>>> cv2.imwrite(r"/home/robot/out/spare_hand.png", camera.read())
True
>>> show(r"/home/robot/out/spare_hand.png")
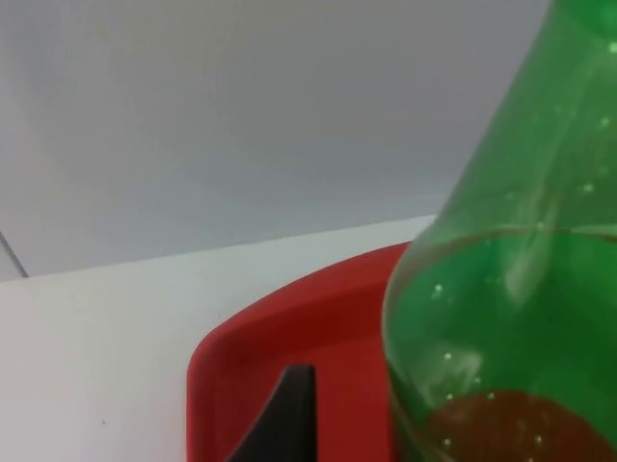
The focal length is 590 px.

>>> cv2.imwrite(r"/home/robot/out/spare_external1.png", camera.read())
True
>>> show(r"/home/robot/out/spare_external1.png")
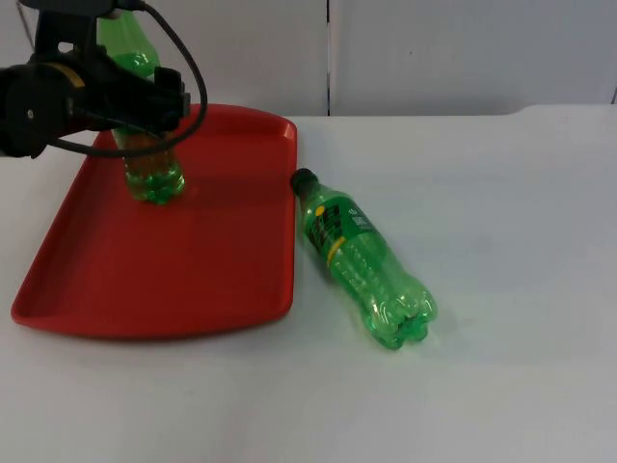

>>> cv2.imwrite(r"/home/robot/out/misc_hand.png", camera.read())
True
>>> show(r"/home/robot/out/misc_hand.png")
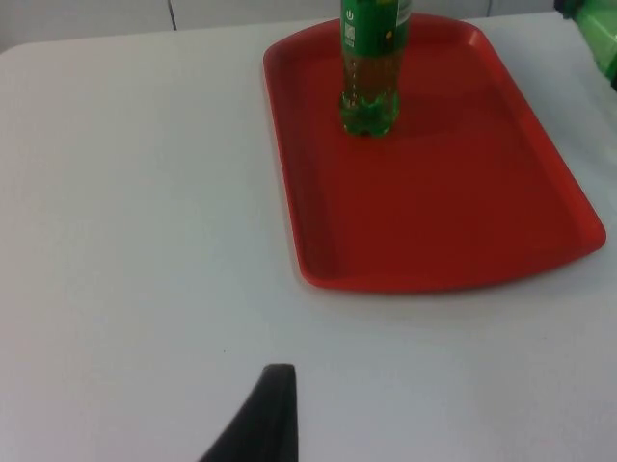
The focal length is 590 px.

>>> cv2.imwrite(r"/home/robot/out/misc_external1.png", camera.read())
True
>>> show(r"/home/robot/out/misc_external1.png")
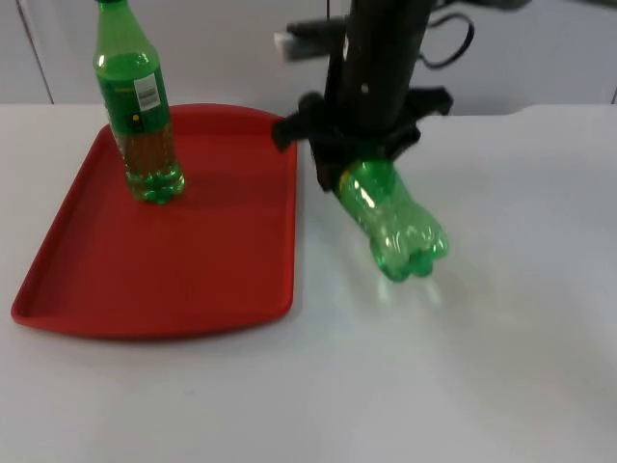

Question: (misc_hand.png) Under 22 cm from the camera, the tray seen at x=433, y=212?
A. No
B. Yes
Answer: A

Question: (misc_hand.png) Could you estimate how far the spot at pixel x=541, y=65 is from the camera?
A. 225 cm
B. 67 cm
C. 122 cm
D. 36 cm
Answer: B

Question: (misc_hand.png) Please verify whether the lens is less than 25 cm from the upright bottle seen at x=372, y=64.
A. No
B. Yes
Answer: A

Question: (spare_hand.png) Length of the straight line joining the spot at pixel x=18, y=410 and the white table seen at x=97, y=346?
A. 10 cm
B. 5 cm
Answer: B

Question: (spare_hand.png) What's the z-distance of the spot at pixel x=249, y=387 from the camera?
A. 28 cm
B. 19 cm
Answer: A

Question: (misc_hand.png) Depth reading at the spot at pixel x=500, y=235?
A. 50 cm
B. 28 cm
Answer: A

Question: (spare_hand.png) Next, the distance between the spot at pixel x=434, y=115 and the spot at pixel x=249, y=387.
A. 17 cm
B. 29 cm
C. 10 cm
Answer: A

